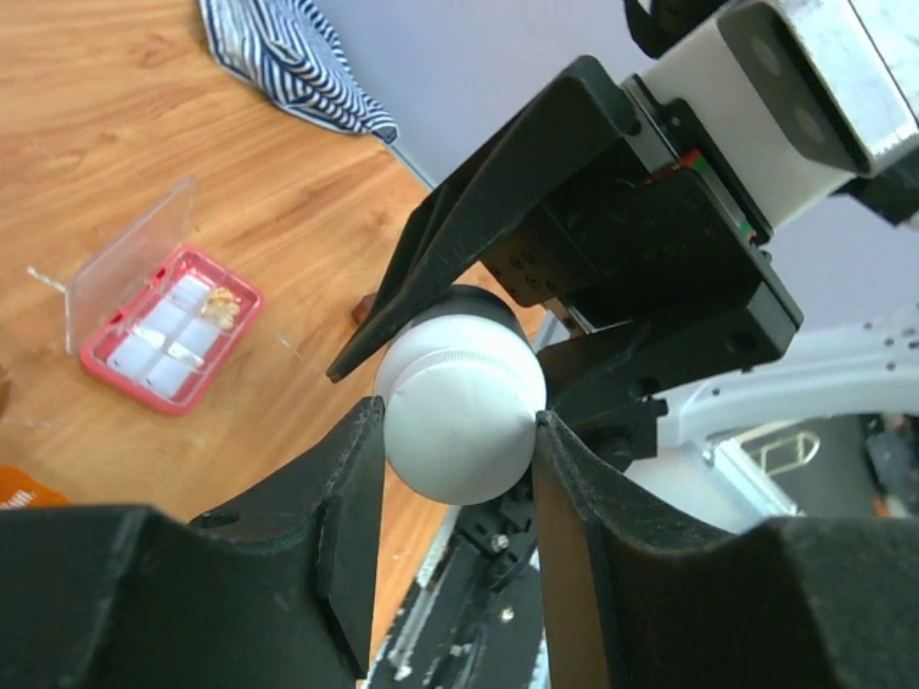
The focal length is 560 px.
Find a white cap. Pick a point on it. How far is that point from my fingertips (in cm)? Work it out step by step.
Where the fingertips would meet: pixel (465, 419), depth ≈ 14.9 cm
White cap: pixel (461, 383), depth ≈ 13.5 cm
Ahead = object depth − fingertip depth = 13.5 − 14.9 = -1.4 cm
Right of the fingertips ≈ -0.1 cm
Down from the fingertips ≈ -1.0 cm
Distance = √(ahead² + right² + down²) = √((-1.4)² + (-0.1)² + (-1.0)²) = 1.7 cm
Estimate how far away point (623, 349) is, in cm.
17.8
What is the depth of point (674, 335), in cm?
16.6
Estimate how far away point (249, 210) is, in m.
0.450
